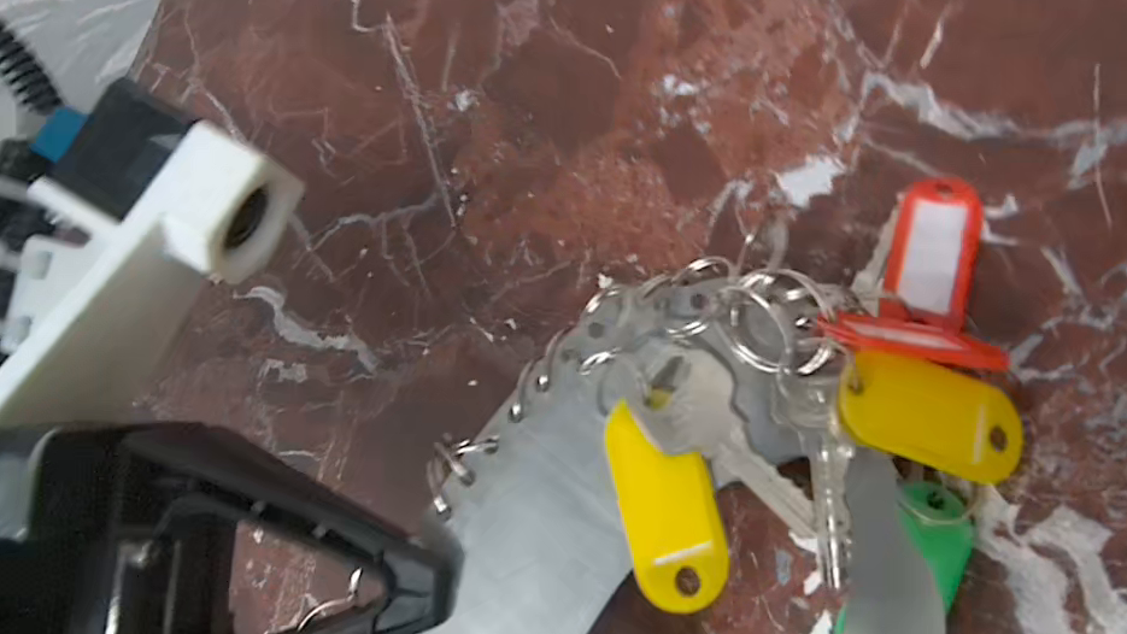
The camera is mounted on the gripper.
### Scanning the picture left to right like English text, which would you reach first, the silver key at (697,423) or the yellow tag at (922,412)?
the silver key

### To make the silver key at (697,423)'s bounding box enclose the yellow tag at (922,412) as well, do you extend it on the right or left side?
right

